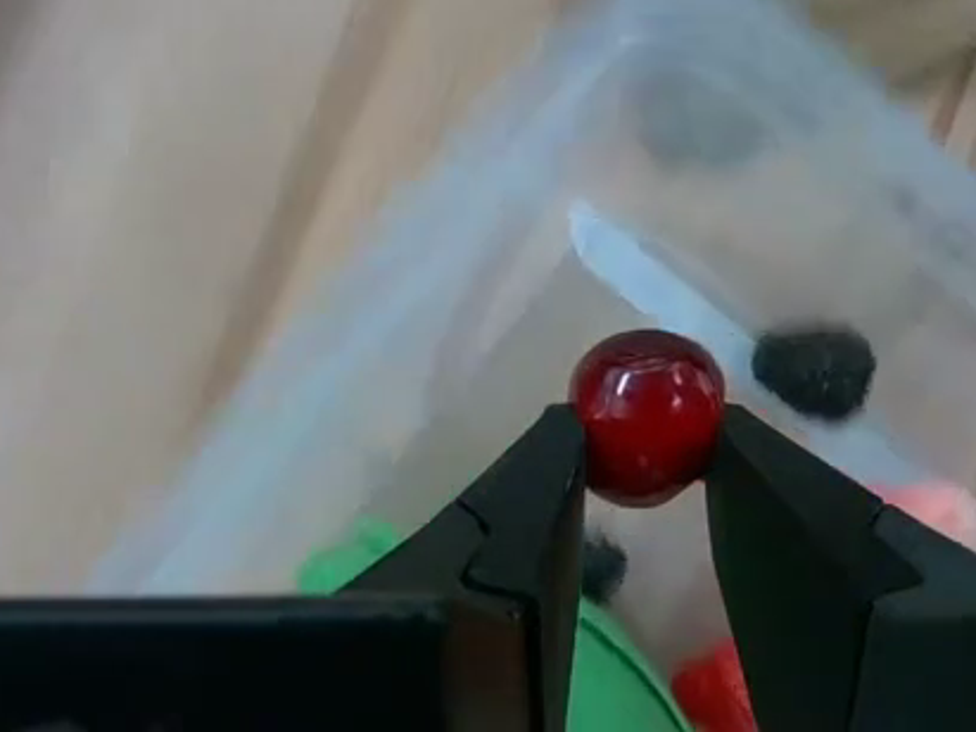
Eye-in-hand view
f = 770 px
Prompt: the dark berry @ [813, 371], width
[a] 8.9cm
[b] 2.7cm
[c] 6.0cm
[d] 4.0cm
Response: b

Prompt: The small red berry @ [649, 412] or the tupperware, which one's closer?
[a] the tupperware
[b] the small red berry
Response: b

Prompt: Estimate, in the real 3D scene, the distance from the small red berry @ [649, 412] to the tupperware @ [903, 210].
[a] 6.0cm
[b] 2.7cm
[c] 12.9cm
Response: c

Prompt: will need to grip the small red berry @ [649, 412], how wide is it
[a] 1.8cm
[b] 11.2cm
[c] 6.1cm
[d] 3.4cm
Response: a

